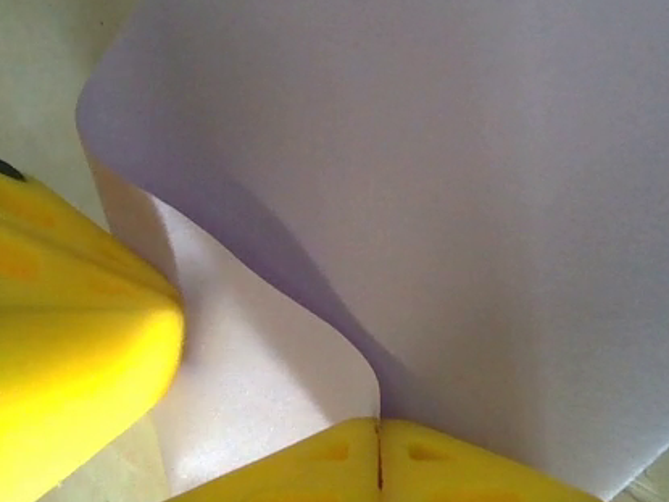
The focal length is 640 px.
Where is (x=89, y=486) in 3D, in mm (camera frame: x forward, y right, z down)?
(143, -53, 51)

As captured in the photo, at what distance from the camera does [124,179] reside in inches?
4.61

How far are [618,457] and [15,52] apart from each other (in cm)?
12.9

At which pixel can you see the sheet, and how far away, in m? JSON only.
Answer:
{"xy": [552, 110], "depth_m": 0.072}

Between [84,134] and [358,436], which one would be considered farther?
[84,134]

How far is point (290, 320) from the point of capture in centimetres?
10.1

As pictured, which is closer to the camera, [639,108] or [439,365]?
[639,108]

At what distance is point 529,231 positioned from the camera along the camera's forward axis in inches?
3.02

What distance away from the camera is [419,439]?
8.4 centimetres

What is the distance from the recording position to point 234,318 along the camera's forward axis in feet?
0.355

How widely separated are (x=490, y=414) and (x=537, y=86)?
0.043 m

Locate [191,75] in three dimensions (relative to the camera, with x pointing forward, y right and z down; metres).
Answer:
(0.103, -0.023, -0.029)

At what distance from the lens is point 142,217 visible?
0.116m

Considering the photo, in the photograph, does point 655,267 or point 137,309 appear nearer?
point 655,267

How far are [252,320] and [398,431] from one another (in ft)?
0.107

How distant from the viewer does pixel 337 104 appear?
0.290ft

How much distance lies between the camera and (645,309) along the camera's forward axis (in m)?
0.071

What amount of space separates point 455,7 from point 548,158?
0.072 ft
